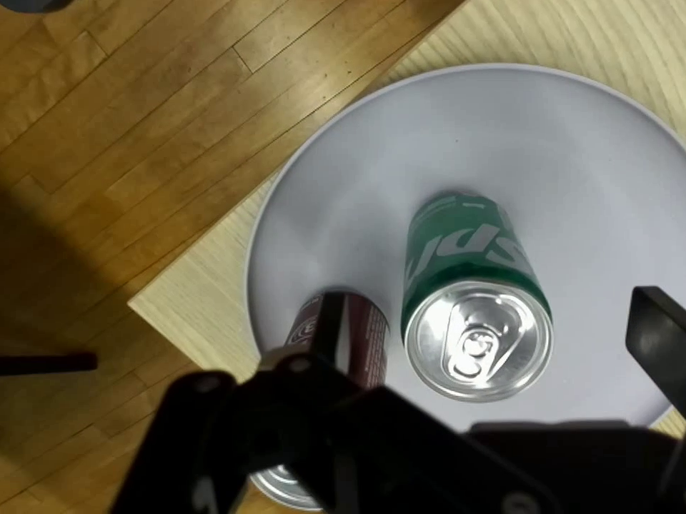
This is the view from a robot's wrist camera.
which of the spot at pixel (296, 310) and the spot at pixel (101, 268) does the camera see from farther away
The spot at pixel (101, 268)
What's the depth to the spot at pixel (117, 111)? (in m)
1.04 metres
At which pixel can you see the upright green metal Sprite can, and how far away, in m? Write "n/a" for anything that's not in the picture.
(476, 246), 0.20 metres
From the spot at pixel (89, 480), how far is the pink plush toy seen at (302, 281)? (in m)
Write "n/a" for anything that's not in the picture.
n/a
